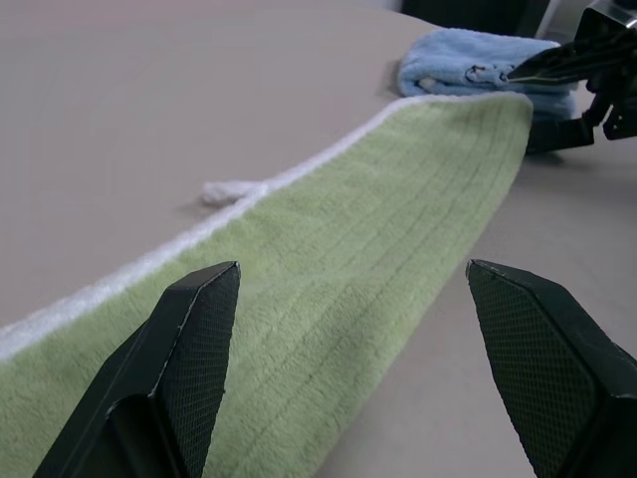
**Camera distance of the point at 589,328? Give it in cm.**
6.7 centimeters.

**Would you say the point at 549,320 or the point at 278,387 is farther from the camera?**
The point at 278,387.

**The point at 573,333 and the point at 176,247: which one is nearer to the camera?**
The point at 573,333.

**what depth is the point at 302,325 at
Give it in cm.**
14.4 centimeters.

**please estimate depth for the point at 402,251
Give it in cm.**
19.4 centimeters.

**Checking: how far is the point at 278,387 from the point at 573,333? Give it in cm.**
9.0 centimeters.

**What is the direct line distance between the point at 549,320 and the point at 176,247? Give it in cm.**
15.0 centimeters.

